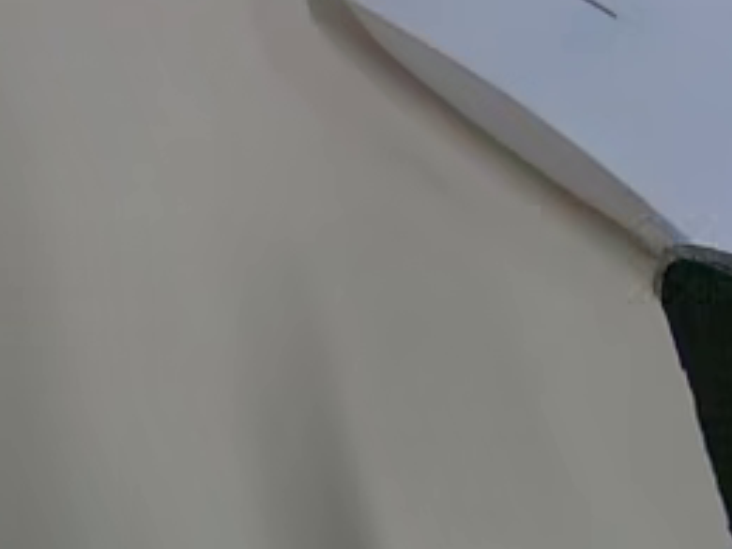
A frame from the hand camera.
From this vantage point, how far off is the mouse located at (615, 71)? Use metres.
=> 0.225m
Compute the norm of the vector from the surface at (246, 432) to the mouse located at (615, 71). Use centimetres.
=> 10.4cm
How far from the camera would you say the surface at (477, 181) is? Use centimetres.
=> 21.8cm
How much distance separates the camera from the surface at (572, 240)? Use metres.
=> 0.216m
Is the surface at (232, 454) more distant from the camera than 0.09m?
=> Yes
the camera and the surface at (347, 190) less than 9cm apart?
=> No
